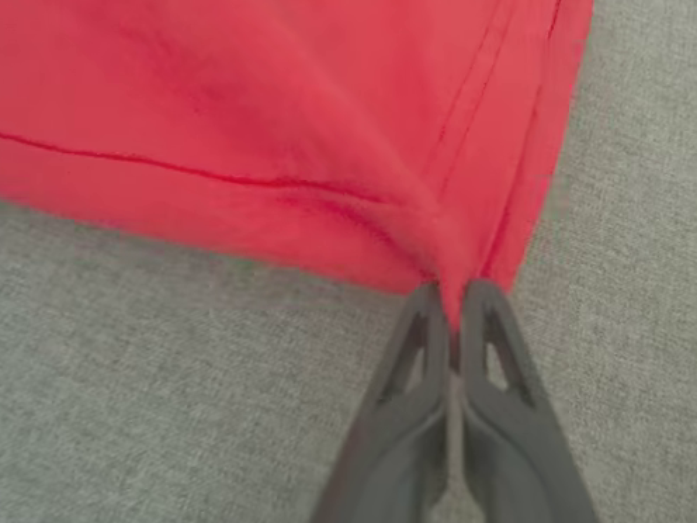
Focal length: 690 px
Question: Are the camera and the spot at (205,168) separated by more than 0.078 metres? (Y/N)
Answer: Y

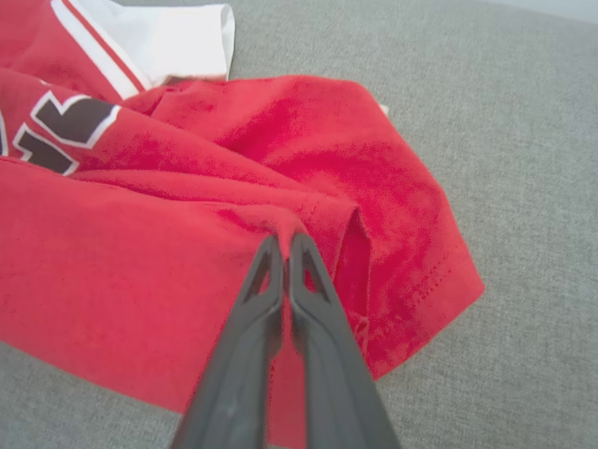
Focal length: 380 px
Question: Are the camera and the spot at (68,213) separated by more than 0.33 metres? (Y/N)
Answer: N

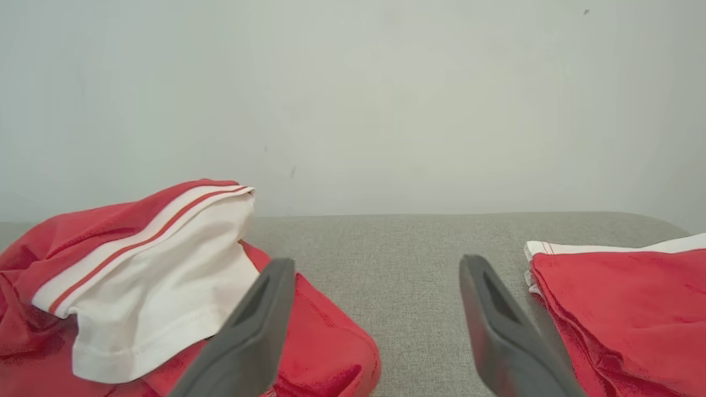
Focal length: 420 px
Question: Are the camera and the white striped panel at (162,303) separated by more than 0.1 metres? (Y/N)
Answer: Y

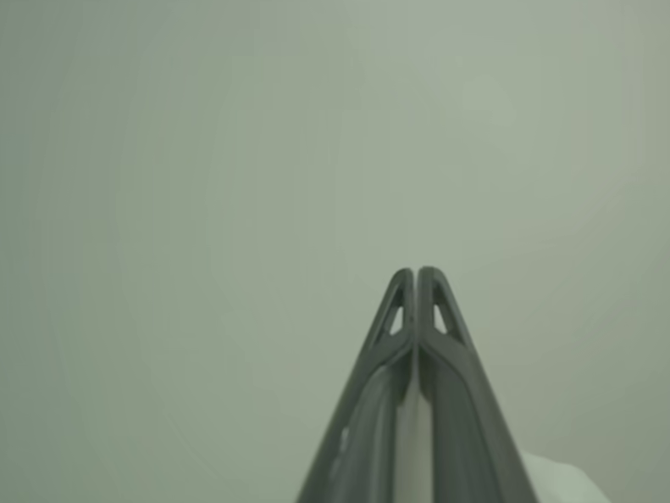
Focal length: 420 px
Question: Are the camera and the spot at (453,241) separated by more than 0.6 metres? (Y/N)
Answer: N

